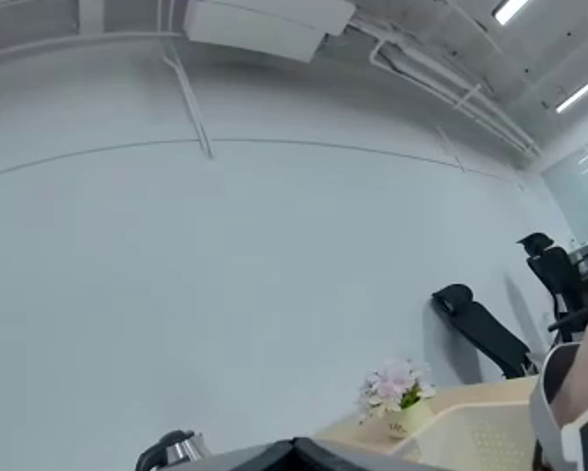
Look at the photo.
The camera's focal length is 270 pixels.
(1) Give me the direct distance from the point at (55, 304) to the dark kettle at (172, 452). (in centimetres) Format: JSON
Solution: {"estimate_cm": 59.3}
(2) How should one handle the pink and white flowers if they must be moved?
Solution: Lift them gently by the pot and keep it upright, so that the petals are not crushed.
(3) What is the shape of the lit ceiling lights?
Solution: Long, narrow rectangles
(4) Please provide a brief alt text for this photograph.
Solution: Tilted view of an office with a plain white wall
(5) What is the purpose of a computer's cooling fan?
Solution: It moves air through the computer to carry heat away from its components.
